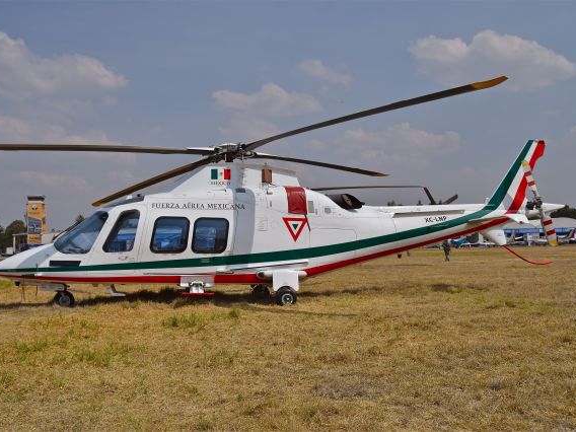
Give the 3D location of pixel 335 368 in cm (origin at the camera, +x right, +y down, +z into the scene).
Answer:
(50, 161, 551)

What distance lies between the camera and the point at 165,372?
17.6 feet

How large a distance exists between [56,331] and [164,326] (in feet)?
5.21

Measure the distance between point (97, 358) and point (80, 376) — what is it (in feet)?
1.94

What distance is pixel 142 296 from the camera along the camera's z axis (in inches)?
473

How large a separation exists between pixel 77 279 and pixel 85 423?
7.31 metres

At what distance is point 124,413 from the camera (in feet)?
13.5

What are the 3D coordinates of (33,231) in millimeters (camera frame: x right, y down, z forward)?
(-14917, 922, 30332)

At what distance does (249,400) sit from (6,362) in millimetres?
3038

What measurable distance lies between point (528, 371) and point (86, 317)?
7011 millimetres

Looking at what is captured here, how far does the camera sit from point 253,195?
11848 millimetres

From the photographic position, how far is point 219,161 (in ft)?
38.3

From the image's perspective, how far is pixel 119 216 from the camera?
35.9ft

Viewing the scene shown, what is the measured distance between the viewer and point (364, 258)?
12609 millimetres

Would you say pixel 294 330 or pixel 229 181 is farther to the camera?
pixel 229 181

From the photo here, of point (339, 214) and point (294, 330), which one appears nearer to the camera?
point (294, 330)

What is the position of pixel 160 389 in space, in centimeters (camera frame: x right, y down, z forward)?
(-116, 159, 474)

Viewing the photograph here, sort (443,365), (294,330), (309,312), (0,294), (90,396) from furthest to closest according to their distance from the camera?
(0,294), (309,312), (294,330), (443,365), (90,396)

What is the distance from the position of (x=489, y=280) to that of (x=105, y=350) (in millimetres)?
12438

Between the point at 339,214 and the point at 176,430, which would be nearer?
the point at 176,430

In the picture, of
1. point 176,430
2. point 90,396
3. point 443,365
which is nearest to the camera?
point 176,430

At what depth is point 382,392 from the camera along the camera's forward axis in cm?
462

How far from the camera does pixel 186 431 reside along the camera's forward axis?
3.74 metres
